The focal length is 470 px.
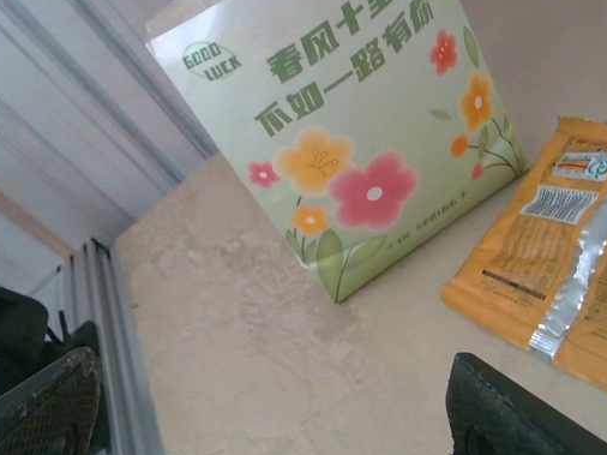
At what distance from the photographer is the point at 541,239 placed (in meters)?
0.345

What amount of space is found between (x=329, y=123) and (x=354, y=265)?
13.7 cm

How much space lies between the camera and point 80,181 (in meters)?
0.743

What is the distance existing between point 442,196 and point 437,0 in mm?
146

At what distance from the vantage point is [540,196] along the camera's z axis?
36.5cm

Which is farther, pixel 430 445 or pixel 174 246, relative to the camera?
pixel 174 246

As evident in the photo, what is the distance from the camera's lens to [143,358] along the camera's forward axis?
0.522 metres

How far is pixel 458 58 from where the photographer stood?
1.046 ft

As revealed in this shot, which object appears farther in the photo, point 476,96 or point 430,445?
point 476,96

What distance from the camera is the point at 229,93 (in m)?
0.283

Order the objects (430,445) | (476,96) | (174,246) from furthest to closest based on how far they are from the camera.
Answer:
(174,246), (476,96), (430,445)

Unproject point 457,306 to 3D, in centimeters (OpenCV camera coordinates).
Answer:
(11.5, 5.9, 36.4)

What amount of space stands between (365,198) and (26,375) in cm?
38.4

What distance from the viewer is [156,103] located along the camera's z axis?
2.421 feet

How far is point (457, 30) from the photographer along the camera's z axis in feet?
1.012

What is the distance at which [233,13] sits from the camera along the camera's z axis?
9.88 inches

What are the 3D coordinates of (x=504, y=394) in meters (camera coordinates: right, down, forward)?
(0.032, 0.027, 0.078)

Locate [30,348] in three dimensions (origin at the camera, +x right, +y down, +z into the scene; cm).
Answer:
(-27.4, 12.2, 45.7)

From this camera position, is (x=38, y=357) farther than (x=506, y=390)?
Yes

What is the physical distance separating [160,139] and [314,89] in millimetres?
543

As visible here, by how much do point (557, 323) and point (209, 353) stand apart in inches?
12.18

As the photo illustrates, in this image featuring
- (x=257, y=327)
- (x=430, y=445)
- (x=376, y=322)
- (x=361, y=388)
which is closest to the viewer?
(x=430, y=445)

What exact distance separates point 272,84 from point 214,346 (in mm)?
294
